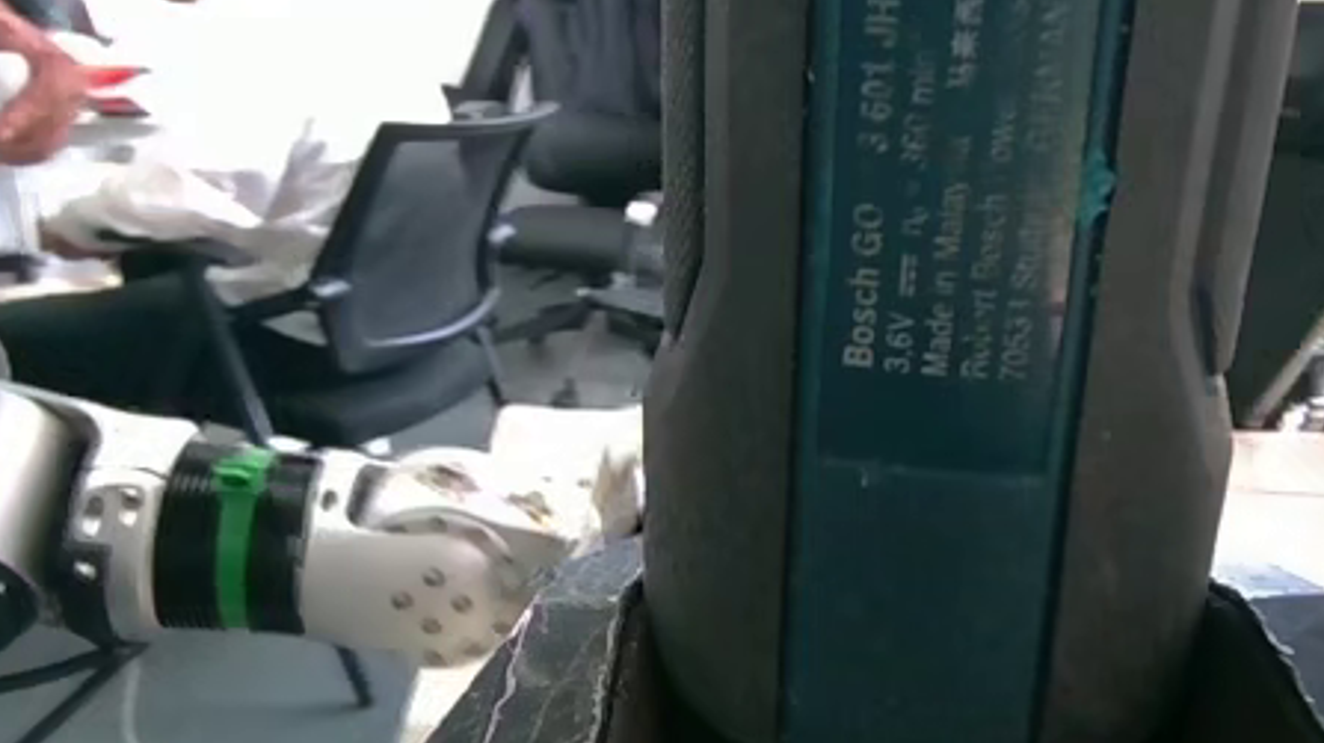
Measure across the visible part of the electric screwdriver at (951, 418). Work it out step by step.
True size ≈ 3.4 cm
Edges: (647, 409), (1227, 428)
Size in pixels = √((1227 − 647)² + (428 − 409)²) = 580 px
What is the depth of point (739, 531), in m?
0.068
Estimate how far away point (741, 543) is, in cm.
6.8
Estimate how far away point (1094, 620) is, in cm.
6.8
